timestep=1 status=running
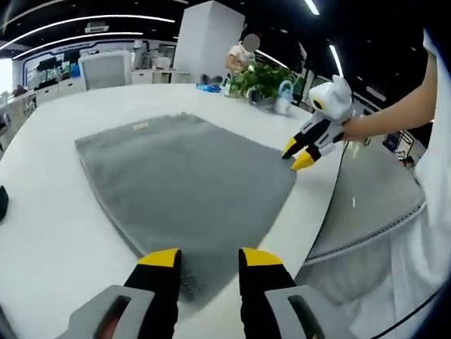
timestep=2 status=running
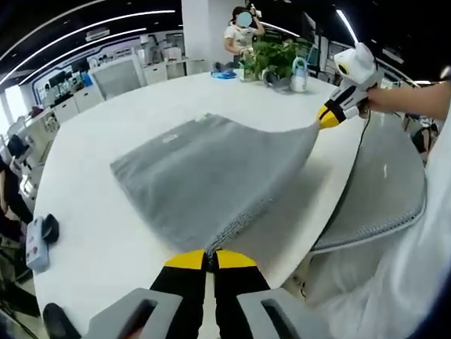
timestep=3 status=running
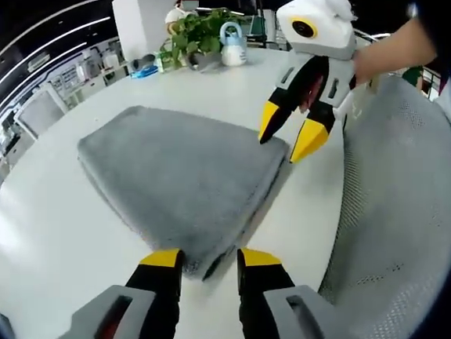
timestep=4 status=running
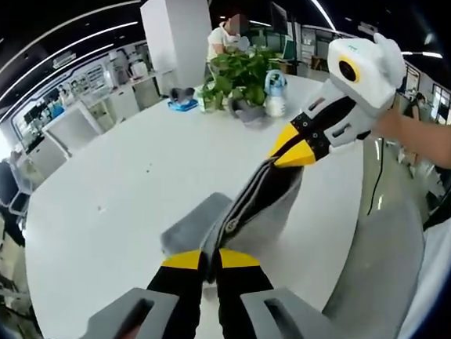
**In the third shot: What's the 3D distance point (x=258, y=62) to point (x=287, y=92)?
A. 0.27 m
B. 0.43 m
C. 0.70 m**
C

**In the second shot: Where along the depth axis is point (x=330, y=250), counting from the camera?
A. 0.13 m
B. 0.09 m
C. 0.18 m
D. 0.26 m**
C

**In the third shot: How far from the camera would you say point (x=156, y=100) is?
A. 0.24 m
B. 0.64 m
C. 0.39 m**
C

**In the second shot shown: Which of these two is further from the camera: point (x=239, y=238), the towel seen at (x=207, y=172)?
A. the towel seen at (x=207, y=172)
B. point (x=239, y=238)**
A

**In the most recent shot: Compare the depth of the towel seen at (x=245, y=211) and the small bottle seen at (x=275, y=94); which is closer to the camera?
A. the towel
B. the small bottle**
A

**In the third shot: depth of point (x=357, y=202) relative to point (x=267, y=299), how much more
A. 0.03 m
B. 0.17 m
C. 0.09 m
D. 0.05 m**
C

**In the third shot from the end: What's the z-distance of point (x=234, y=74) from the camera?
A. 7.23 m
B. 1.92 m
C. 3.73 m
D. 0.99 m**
D

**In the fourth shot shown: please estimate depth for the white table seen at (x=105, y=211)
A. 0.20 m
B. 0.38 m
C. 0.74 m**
B

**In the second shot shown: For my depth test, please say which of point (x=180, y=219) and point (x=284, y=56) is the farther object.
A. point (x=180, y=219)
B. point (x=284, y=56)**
B

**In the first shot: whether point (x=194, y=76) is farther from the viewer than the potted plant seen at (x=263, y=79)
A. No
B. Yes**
B

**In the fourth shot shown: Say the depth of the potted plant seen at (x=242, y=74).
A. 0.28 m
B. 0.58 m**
B

